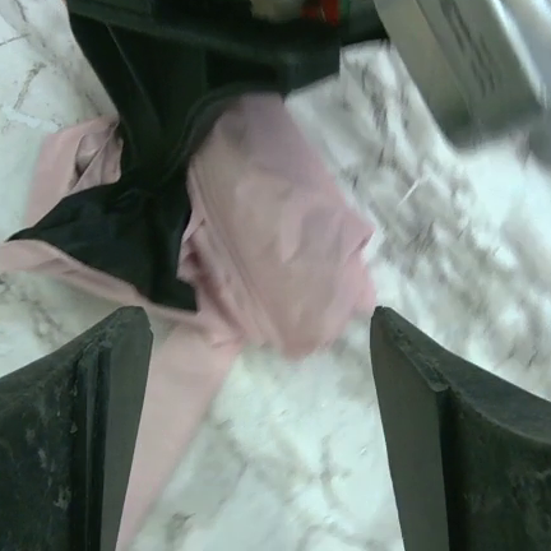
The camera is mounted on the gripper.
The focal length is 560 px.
Question: how far in front of the tool tip is the pink strap, along the approach
(in inches) Answer in a sentence.
Answer: The forward offset of the pink strap from the gripper's fingertips along the gripper's axis is 1.6 inches.

Question: In image terms, is the pink strap left of the end effector? Return a boolean.
Answer: True

